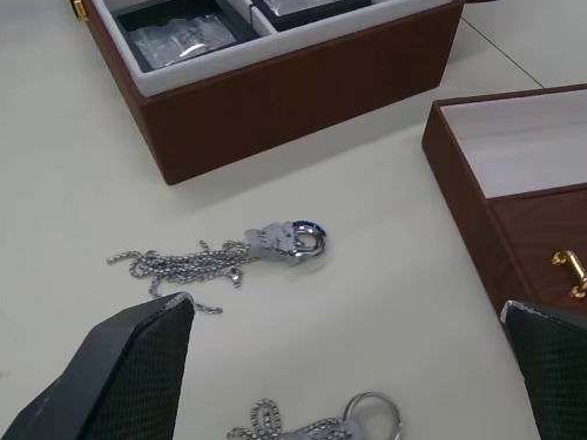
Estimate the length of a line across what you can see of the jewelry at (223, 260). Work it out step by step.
Actual span ~ 8.5 cm
Endpoints: (136, 278), (325, 241)
Span in the image = sqrt((325 - 136)**2 + (278 - 241)**2) = 193 px
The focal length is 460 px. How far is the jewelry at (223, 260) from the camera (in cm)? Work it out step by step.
Distance = focal length * actual span / span in the image = 460 * 8.5 / 193 = 20.3 cm
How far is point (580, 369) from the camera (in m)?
0.07
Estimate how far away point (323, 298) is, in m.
0.20
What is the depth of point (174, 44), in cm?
27.3
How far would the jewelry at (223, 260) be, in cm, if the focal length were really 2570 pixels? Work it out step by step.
Distance = focal length * actual span / span in the image = 2570 * 8.5 / 193 = 113.2 cm
